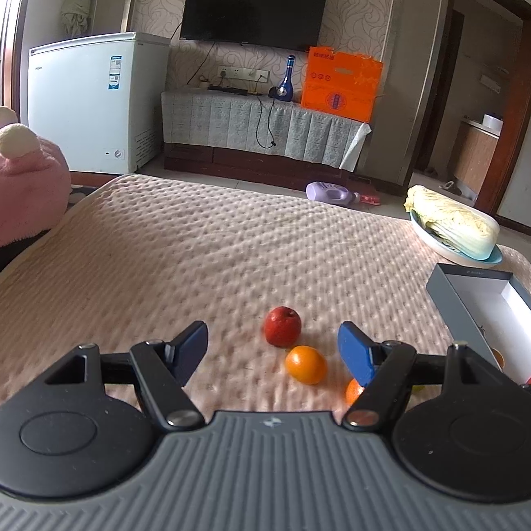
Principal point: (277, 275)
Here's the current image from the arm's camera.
**Question:** Identify the pink plush toy and give its position relative to the camera as x, y, z in cm, using the axes x right, y down, z forward.
**Answer:** (-29.8, -10.5, 27.4)

**Question:** What would the coordinates of the cabbage be in the camera's reference frame (x right, y down, z forward), in cm?
**Answer:** (33.6, -4.7, 45.4)

